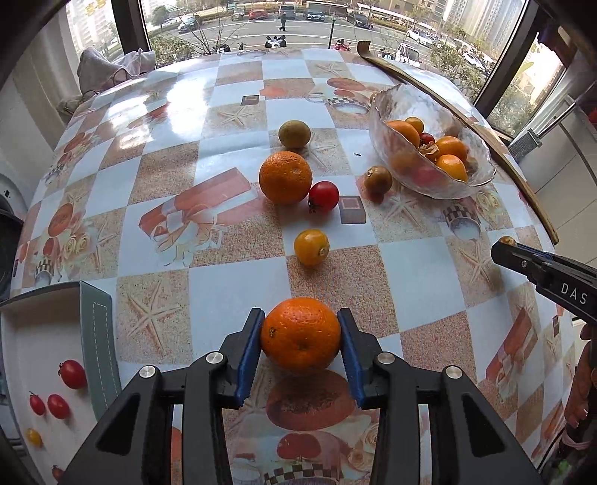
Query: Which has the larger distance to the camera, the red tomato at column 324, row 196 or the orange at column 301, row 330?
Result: red tomato
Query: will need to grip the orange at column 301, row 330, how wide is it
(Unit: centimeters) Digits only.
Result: 3.5
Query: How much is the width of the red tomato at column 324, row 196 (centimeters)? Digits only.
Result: 2.1
